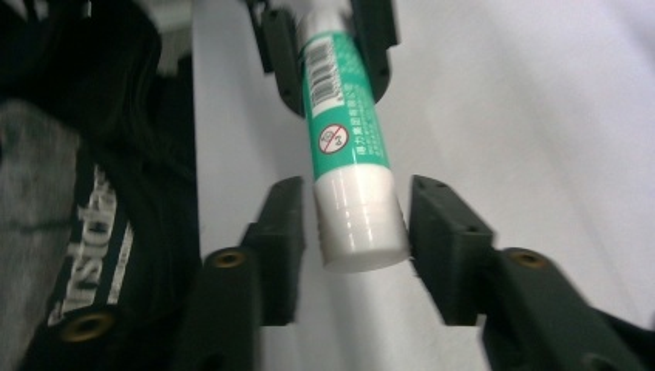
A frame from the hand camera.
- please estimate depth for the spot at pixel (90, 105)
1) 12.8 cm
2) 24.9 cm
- 2) 24.9 cm
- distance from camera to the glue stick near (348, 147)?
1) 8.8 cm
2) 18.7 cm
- 1) 8.8 cm
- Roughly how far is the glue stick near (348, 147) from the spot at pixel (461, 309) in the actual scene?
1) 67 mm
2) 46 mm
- 2) 46 mm
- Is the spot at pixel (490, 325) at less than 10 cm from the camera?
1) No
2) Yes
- 2) Yes
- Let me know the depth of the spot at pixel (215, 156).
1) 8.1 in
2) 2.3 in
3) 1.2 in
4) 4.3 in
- 1) 8.1 in
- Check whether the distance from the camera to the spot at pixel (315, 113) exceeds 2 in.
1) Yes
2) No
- 1) Yes
